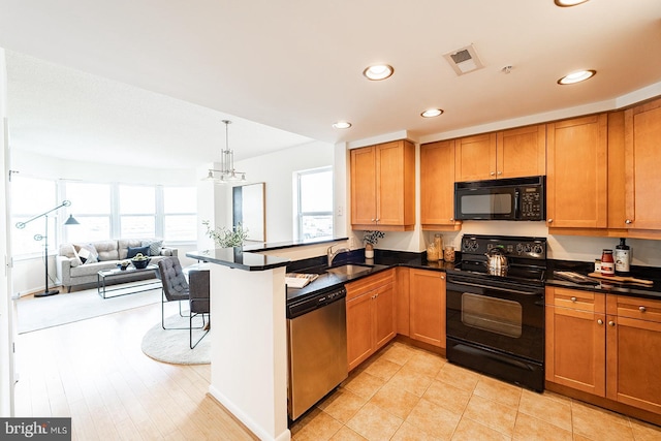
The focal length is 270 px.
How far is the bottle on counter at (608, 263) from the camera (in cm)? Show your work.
Edge pixels: (607, 249), (607, 275)
Real size: about 22.6 cm
Size in the image = 275 - 249 = 26 px
Depth = focal length * real size / size in the image = 270 * 22.6 / 26 = 234.7 cm
